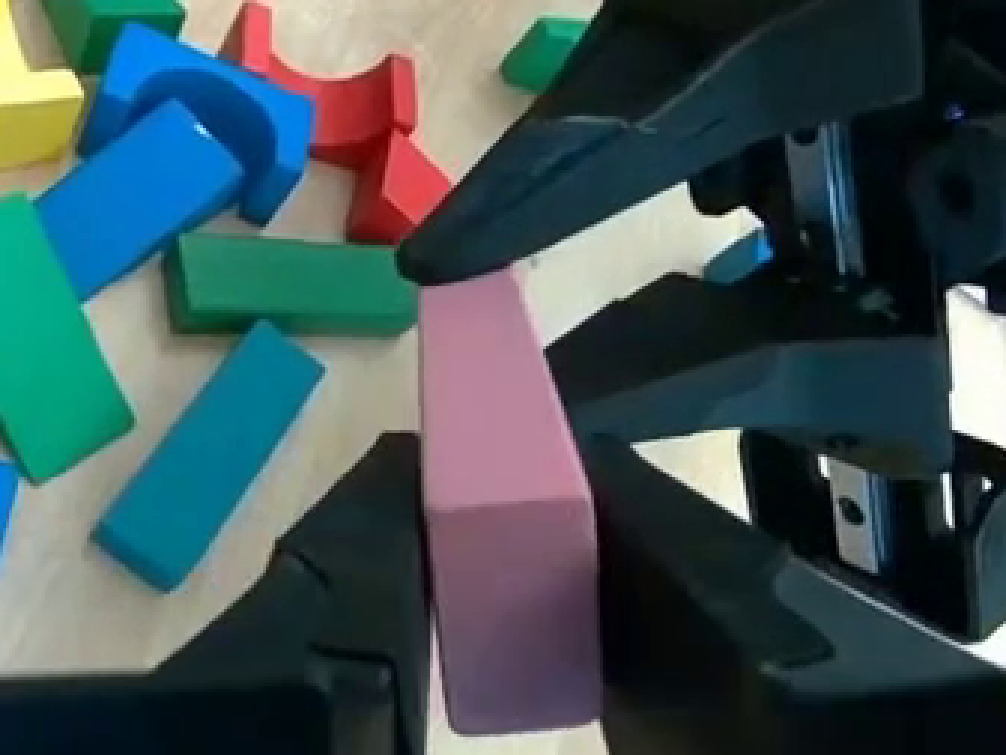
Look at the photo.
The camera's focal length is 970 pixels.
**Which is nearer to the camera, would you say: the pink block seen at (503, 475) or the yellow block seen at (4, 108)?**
pink block

